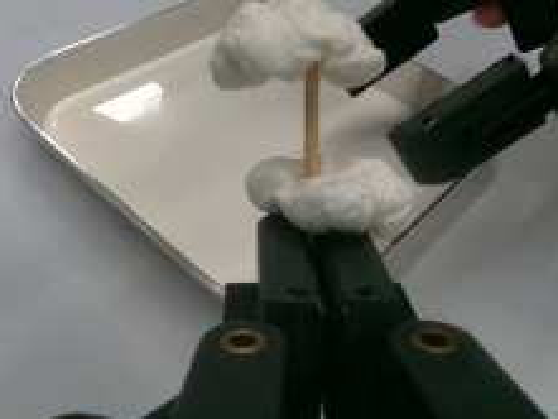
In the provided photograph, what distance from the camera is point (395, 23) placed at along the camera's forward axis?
20.6cm

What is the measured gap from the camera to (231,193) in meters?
0.20

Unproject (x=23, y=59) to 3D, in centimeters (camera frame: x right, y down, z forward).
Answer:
(-11.3, -6.7, 23.7)

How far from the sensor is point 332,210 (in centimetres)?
8.9

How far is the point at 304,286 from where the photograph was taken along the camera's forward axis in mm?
80

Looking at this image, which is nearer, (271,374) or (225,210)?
(271,374)

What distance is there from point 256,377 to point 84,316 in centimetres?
11.0

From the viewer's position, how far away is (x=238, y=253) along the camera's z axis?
0.18 meters

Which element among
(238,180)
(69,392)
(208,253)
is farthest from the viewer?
(238,180)

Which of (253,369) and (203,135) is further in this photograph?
(203,135)

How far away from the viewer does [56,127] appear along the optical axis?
0.21m

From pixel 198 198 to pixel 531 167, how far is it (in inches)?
5.61

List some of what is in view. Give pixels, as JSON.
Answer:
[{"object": "thin wooden skewer", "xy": [311, 82]}]

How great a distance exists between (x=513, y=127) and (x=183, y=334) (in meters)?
0.11

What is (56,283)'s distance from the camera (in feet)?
0.53

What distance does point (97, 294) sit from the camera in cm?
16.2

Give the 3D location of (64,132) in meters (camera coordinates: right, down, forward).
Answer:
(-0.083, -0.030, 0.206)
